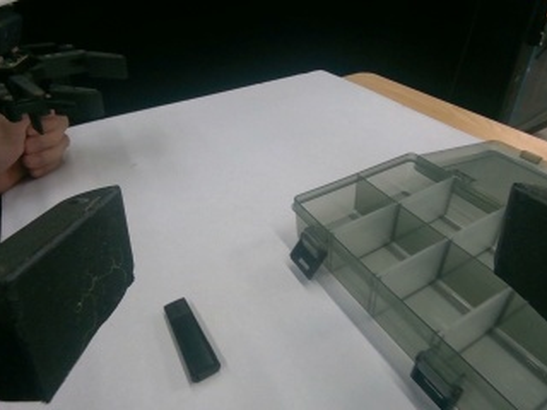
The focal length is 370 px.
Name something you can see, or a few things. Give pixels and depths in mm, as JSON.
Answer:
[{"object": "stick", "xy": [192, 339], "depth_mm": 235}]

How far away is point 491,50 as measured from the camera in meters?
1.29

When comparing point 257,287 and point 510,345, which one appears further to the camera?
point 257,287

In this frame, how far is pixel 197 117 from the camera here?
52.9 cm

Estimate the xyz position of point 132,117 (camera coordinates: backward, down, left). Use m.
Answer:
(-0.541, -0.127, 0.202)

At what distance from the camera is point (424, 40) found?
116.3 cm

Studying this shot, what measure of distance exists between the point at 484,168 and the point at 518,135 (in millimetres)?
158

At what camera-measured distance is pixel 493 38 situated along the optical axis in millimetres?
1271

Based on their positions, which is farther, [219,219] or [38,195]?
[38,195]

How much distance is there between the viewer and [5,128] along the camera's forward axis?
0.35 metres

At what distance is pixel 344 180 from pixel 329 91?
318 mm

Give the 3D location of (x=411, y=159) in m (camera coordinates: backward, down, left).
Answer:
(-0.336, -0.042, -0.126)

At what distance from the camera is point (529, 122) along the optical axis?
64.16 inches

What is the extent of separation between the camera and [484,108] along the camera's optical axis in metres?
1.43

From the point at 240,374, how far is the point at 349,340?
0.234 feet

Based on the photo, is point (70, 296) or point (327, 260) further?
point (327, 260)

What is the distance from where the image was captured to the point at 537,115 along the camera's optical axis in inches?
64.79

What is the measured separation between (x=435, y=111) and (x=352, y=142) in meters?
0.18
